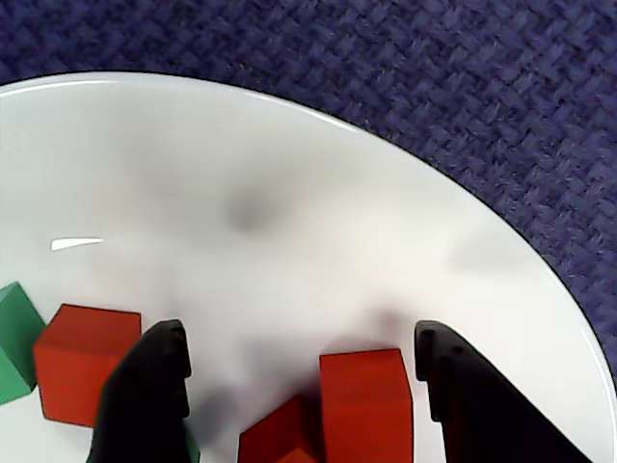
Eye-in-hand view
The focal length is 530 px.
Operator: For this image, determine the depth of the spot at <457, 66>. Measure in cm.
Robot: The camera is separated from the spot at <457, 66> by 11.5 centimeters.
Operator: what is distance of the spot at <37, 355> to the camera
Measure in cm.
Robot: In camera coordinates, the spot at <37, 355> has a depth of 10.1 centimeters.
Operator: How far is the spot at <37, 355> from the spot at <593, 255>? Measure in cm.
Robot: The distance separating the spot at <37, 355> and the spot at <593, 255> is roughly 15.0 centimeters.
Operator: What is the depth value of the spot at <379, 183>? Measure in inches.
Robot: From where the picture was taken, the spot at <379, 183> is about 4.4 inches away.
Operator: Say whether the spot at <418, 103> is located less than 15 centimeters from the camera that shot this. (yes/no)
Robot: Yes
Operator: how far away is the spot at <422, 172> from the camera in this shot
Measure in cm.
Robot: From where the picture was taken, the spot at <422, 172> is about 10.9 centimeters away.
